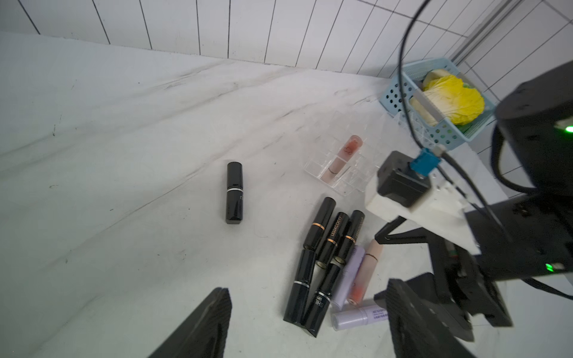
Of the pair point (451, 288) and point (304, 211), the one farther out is point (304, 211).
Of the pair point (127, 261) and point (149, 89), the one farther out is point (149, 89).
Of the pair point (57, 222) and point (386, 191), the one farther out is point (57, 222).
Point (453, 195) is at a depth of 16 centimetres.
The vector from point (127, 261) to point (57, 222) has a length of 7 centimetres.
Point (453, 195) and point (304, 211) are 18 centimetres apart.
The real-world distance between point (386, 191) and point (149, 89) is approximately 35 centimetres.
